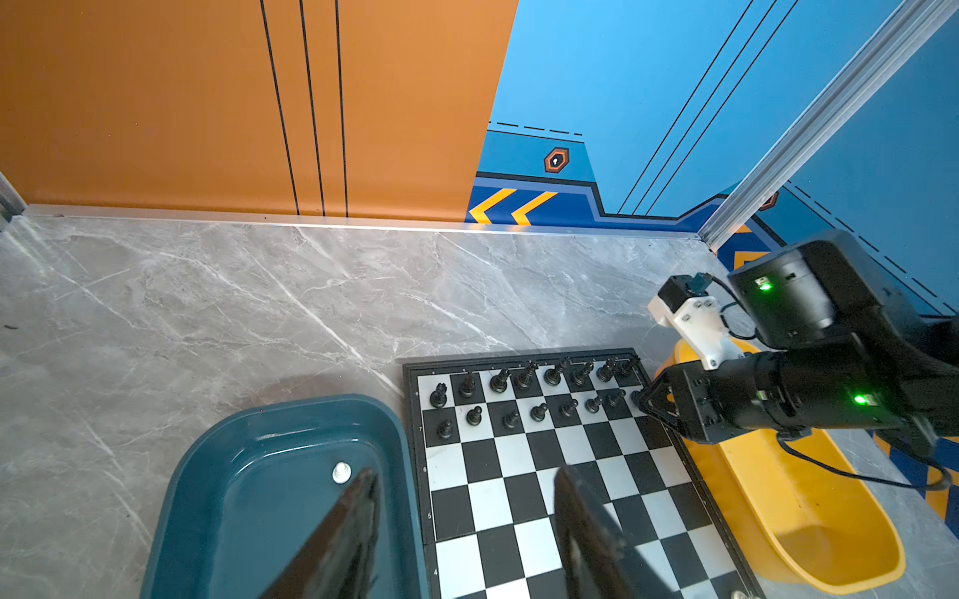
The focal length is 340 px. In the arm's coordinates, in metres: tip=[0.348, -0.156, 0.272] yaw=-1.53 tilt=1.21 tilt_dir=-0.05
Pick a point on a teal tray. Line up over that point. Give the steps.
Teal tray: at (290, 410)
Where the gripper would land: (390, 575)
Error right in the image ≈ -0.101 m
Error up in the image ≈ 0.097 m
Image right, in the arm's axes = (cos(yaw), sin(yaw)) = (cos(-1.53), sin(-1.53)) = (0.041, -0.999)
Image up, in the arm's axes = (-sin(yaw), cos(yaw)) = (0.999, 0.041)
Move = error right × image right + error up × image up = -0.101 × (0.041, -0.999) + 0.097 × (0.999, 0.041) = (0.093, 0.105) m
Goal = tip + move = (0.348, -0.156) + (0.093, 0.105) = (0.441, -0.051) m
Length of the move = √(0.093² + 0.105²) = 0.140 m
Lined up before moving (within 0.02 m)? 0.140 ≥ 0.02, so no
